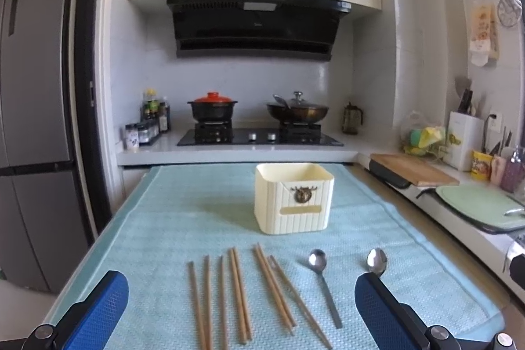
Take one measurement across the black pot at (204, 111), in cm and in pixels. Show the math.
True size ~ 19.4 cm
Opposite edges: (192, 112), (232, 111)
Size in pixels = sqrt((232 - 192)**2 + (112 - 111)**2) = 40 px
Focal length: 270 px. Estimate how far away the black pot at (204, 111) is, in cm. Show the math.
Distance from the camera = focal length * true size / size in pixels = 270 * 19.4 / 40 = 130.9 cm
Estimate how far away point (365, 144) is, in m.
1.224
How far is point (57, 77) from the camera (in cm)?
83.4
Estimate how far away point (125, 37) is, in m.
1.020
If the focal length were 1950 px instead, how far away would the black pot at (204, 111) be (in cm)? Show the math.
Distance from the camera = focal length * true size / size in pixels = 1950 * 19.4 / 40 = 945.8 cm
